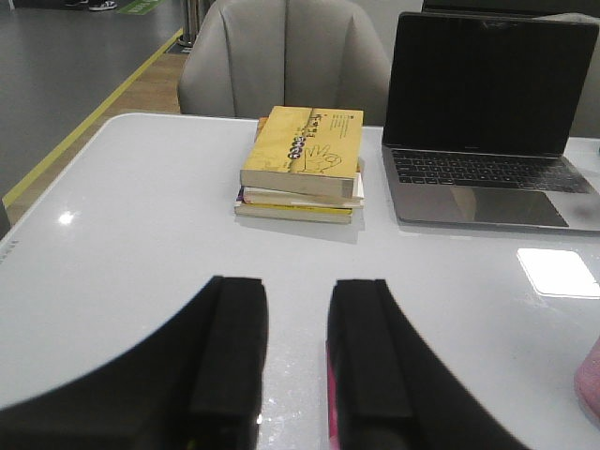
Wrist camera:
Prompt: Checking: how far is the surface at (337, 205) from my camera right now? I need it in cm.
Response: 59.0

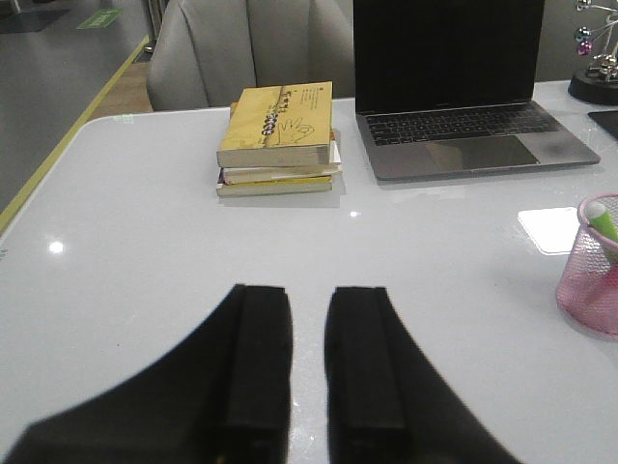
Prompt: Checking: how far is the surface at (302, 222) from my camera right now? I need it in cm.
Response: 57.4

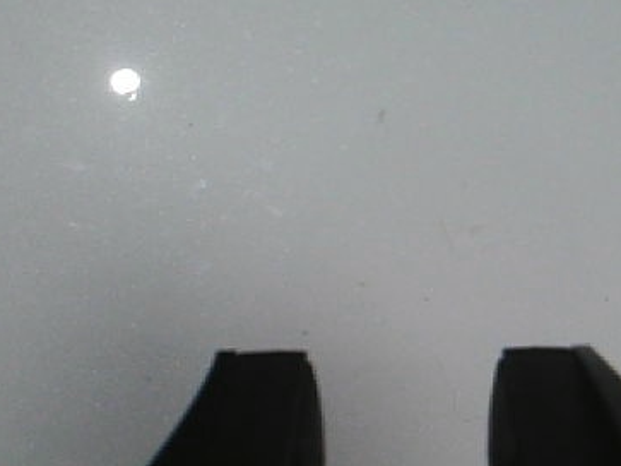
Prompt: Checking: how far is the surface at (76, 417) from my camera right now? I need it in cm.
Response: 30.3

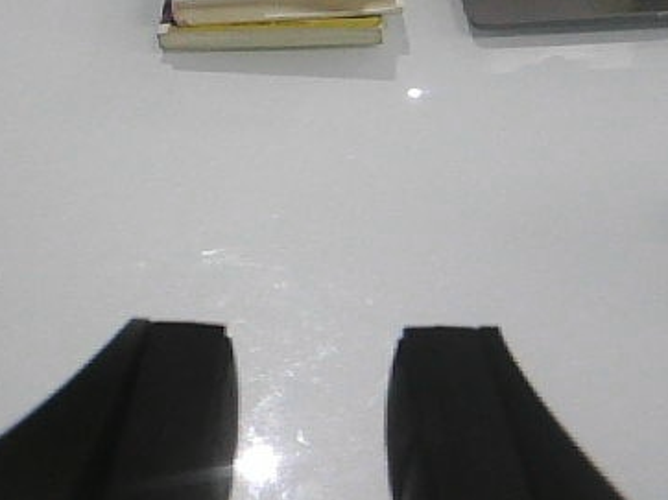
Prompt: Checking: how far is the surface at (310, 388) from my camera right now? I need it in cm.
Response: 41.8

